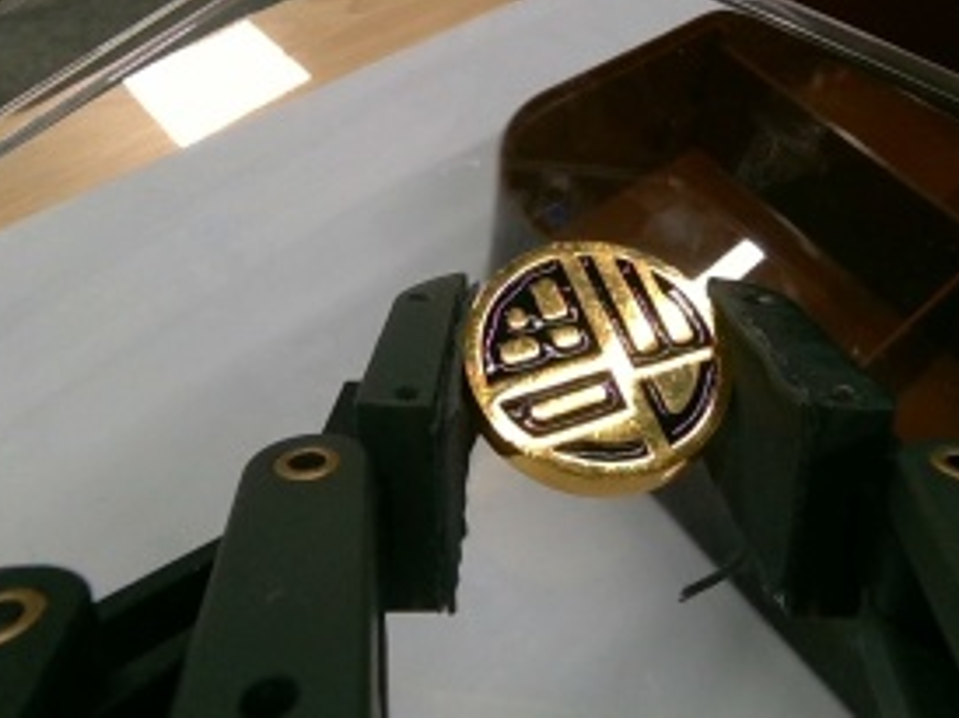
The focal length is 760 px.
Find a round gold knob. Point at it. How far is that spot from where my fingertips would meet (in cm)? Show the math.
Where the fingertips would meet: pixel (586, 348), depth ~ 11.4 cm
Round gold knob: pixel (596, 369), depth ~ 8.3 cm
Forward = object depth - fingertip depth = 8.3 - 11.4 = -3.1 cm
Right of the fingertips ~ -0.1 cm
Down from the fingertips ~ 0.0 cm
Straight-line distance = sqrt(forward**2 + right**2 + down**2) = sqrt((-3.1)**2 + (-0.1)**2 + 0.0**2) = 3.1 cm
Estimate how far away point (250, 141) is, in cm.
31.0
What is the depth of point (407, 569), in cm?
7.4
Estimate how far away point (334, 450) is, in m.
0.070
